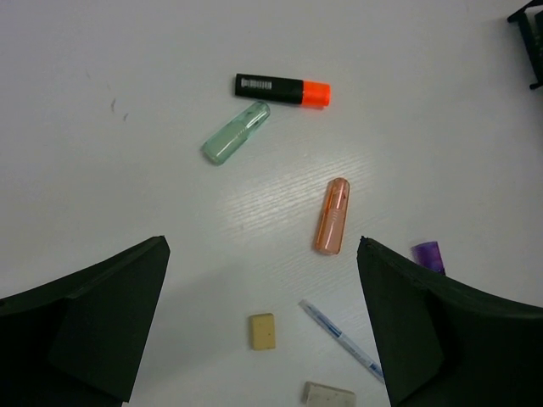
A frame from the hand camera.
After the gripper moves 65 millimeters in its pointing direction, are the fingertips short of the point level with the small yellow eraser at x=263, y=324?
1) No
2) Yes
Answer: 1) No
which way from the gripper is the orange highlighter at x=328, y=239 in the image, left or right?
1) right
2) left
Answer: 1) right
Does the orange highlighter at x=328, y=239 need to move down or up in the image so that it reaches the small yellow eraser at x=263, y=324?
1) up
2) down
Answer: 2) down
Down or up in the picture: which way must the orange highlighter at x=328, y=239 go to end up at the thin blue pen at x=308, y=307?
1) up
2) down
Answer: 2) down
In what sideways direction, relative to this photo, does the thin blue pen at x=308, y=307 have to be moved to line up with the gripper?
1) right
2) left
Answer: 2) left
